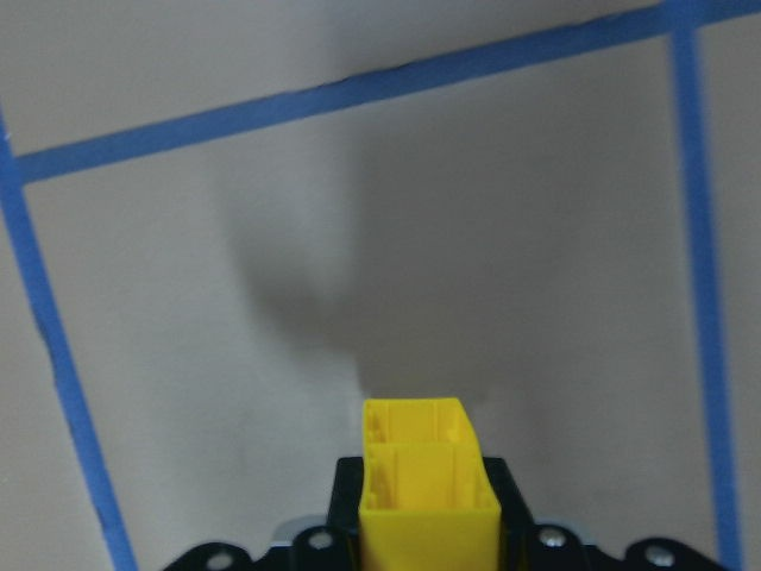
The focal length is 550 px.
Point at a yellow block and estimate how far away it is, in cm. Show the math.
Location: (434, 488)
Edge pixels: (363, 484), (489, 484)
Size in the image = 489 − 363 = 126 px
Real size ≈ 3.1 cm
Distance from the camera = focal length × real size / size in the image = 550 × 3.1 / 126 = 13.5 cm
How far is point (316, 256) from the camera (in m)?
0.201
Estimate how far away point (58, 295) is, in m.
0.205
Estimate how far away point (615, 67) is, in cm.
19.1
